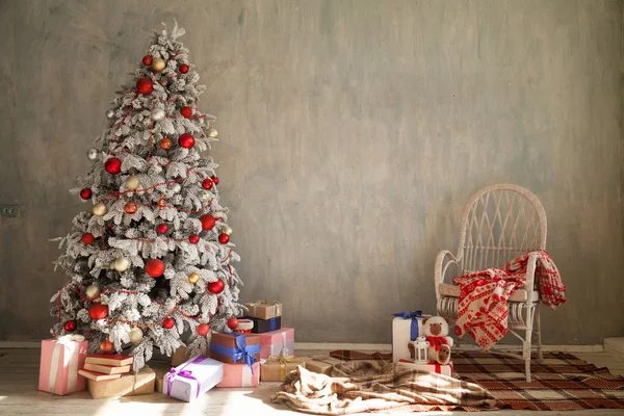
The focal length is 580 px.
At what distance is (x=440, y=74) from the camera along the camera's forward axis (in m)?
3.94

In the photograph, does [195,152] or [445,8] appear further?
[445,8]

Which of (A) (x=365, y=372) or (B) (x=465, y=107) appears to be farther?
(B) (x=465, y=107)

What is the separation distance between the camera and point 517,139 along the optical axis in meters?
3.93

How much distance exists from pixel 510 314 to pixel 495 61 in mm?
1778

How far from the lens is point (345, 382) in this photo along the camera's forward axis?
2.86 meters

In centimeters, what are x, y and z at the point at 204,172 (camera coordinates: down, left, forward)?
(-20, 61, 330)

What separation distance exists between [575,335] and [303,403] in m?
2.19

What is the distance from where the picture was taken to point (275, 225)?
393cm

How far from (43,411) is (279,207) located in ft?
6.22

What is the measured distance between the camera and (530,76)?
394 cm

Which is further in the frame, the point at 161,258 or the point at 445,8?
the point at 445,8

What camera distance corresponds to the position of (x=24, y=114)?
390cm

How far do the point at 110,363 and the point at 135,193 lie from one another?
0.84 metres

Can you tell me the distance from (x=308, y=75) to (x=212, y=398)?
2.19 m

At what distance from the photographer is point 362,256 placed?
392 cm

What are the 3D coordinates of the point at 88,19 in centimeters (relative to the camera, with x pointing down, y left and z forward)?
(-127, 150, 393)

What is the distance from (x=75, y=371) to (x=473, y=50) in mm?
3108

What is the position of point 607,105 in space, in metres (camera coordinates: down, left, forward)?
(-0.69, -1.99, 3.93)

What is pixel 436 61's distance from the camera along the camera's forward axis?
3939mm

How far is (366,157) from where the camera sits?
393cm
